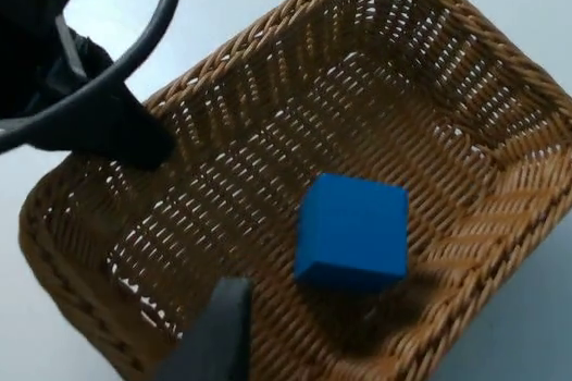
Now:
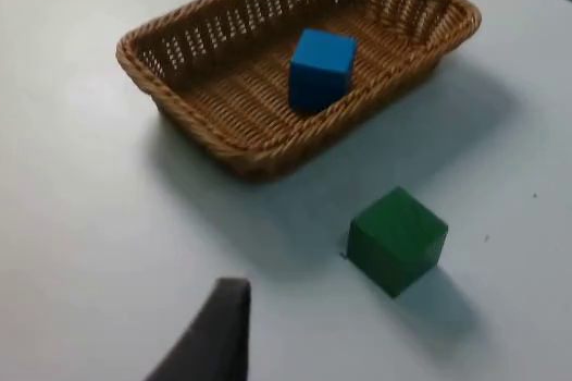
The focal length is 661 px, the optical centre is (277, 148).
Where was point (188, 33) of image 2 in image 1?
hidden
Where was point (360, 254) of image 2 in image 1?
out of view
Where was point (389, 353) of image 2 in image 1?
out of view
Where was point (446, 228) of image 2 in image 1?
out of view
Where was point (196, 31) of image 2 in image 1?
hidden
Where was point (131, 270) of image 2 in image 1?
out of view
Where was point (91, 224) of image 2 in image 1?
out of view
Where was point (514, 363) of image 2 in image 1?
out of view
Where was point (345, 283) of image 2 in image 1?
out of view
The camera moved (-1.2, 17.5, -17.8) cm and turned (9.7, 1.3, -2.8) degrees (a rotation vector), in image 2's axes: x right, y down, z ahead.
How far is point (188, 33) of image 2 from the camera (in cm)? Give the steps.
Same point in image 1: hidden, so can't triangulate
Depth ≈ 61.0 cm
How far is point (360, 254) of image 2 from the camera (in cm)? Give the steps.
Same point in image 1: out of view, so can't triangulate
Depth ≈ 48.1 cm
